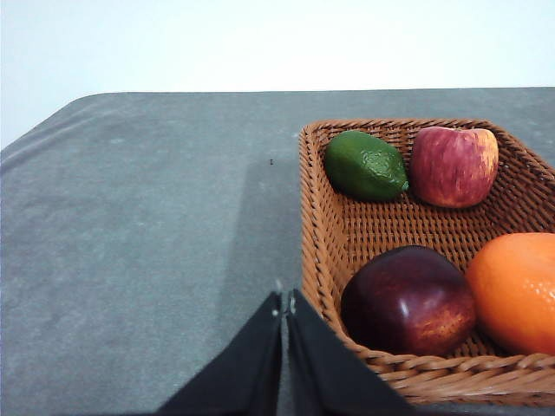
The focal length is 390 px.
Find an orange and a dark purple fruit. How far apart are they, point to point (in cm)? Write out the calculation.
Orange: at (517, 290), depth ≈ 20.1 cm
Dark purple fruit: at (408, 300), depth ≈ 19.3 cm
Gap in the image plane ≈ 5.8 cm
Depth gap = 20.1 - 19.3 = 0.8 cm
Distance = √(gap in the image plane² + depth gap²) = √(5.8² + 0.8²) = 5.9 cm
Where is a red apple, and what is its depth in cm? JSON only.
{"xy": [453, 165], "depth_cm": 31.8}
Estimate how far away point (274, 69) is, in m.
0.694
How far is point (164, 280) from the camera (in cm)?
30.1
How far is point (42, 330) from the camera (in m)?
0.262
